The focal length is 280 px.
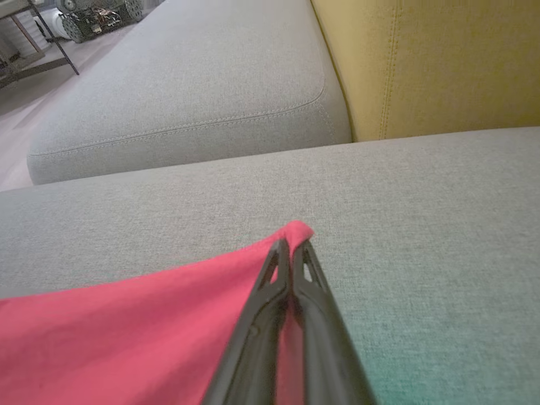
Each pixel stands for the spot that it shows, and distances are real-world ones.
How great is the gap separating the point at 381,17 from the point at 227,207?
0.892 feet

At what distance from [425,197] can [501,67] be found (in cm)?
23.1

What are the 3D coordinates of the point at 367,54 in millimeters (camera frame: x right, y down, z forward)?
(124, -189, 359)

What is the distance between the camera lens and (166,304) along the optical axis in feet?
0.487

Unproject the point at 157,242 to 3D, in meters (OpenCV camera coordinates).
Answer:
(-0.082, 0.030, 0.205)

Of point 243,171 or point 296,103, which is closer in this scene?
point 243,171

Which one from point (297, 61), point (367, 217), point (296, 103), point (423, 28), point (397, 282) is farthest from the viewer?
point (297, 61)

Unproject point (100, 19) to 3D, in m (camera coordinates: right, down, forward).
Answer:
(-1.502, -1.628, 2.619)

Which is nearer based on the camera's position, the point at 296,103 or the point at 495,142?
the point at 495,142

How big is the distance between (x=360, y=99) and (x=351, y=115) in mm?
41

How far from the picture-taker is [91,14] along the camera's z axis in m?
2.589

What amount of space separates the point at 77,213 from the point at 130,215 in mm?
61

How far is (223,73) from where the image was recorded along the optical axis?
464mm

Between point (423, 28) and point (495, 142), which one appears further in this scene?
point (423, 28)

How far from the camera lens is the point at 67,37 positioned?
282.4 cm

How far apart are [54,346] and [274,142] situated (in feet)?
1.133

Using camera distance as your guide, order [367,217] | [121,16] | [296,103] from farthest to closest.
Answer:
1. [121,16]
2. [296,103]
3. [367,217]

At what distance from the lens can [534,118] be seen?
33.4cm

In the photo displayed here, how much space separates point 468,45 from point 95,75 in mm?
639

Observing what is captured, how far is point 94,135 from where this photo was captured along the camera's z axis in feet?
1.492

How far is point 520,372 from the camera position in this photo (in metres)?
0.106

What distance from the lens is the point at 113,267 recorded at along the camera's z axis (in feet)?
0.639

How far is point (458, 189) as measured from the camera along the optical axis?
190mm
